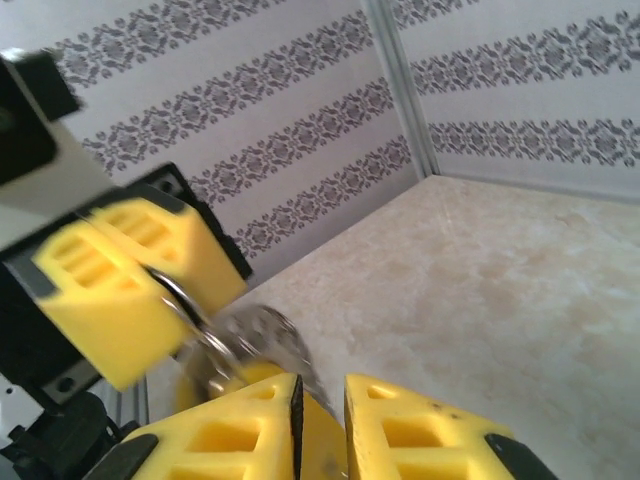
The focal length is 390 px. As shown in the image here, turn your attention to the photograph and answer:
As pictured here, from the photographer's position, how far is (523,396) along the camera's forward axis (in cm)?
36.8

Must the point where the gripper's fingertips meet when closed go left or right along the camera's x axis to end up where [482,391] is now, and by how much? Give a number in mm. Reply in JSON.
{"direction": "right", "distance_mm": 161}

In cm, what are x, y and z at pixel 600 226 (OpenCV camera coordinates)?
(37.4, -2.4, 52.0)

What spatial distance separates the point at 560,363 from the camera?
38.1cm

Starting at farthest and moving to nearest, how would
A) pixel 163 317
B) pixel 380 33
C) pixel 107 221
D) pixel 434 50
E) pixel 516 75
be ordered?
pixel 380 33, pixel 434 50, pixel 516 75, pixel 107 221, pixel 163 317

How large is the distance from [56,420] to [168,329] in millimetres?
410

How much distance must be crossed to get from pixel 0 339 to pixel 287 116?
695mm

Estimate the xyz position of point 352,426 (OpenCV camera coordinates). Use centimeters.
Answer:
(0.6, 3.3, 7.1)

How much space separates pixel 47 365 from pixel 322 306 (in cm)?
49.5

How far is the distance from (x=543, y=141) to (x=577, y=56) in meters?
0.143

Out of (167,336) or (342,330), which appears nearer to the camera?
(167,336)

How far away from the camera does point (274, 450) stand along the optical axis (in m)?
0.061

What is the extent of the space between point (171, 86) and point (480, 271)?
0.584 meters

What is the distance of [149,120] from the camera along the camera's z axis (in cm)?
67.2

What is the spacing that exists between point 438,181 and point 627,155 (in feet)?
1.155

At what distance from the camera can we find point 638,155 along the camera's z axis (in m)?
0.528

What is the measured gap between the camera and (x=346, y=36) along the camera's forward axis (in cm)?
77.8

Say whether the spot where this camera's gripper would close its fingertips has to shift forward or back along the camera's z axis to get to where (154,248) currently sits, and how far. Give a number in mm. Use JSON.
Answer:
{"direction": "forward", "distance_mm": 21}

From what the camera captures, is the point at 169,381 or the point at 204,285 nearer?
the point at 204,285

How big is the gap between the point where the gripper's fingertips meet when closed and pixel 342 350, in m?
0.444

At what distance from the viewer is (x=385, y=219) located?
79.7cm

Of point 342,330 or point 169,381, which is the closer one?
point 342,330

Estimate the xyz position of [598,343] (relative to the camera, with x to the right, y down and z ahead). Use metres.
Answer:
(0.274, 0.098, 0.383)

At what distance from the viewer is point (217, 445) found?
72 millimetres

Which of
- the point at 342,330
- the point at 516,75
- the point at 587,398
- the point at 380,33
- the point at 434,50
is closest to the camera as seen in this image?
the point at 587,398

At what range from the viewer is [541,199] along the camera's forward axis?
627 mm

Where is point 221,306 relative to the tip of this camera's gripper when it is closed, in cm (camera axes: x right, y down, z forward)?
(-2.8, -1.8, 1.8)
